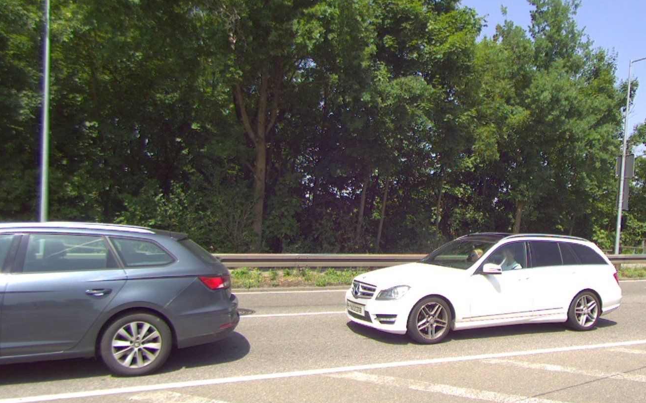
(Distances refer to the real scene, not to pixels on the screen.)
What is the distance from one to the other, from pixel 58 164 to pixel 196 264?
13.5m

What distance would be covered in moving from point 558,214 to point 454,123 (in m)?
10.3

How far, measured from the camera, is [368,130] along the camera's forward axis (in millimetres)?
13961

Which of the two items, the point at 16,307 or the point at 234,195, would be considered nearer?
the point at 16,307

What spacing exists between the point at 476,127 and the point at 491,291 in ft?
34.7

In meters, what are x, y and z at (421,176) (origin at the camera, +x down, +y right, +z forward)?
(-1.25, 5.06, 24.77)

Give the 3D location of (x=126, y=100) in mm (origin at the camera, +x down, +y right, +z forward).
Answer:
(-3647, -7340, 19582)

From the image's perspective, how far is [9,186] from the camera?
14167 mm

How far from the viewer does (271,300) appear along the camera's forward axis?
934 centimetres

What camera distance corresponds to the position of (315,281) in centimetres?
1204

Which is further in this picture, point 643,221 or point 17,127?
point 643,221

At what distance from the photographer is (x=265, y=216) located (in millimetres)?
19942

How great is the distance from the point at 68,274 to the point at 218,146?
33.1 feet

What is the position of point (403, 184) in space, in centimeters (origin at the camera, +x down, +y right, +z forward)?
(-98, 485, 2910)

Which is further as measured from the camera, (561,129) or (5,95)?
(561,129)

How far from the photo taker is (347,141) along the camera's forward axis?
51.7 ft

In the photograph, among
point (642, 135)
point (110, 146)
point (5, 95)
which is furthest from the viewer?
point (642, 135)

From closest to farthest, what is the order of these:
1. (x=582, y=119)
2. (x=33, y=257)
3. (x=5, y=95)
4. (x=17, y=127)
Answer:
1. (x=33, y=257)
2. (x=5, y=95)
3. (x=17, y=127)
4. (x=582, y=119)

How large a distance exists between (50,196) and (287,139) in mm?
8578

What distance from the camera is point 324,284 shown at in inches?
474

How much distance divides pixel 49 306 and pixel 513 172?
21778mm

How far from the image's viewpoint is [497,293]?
661cm

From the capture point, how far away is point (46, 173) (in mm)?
14473
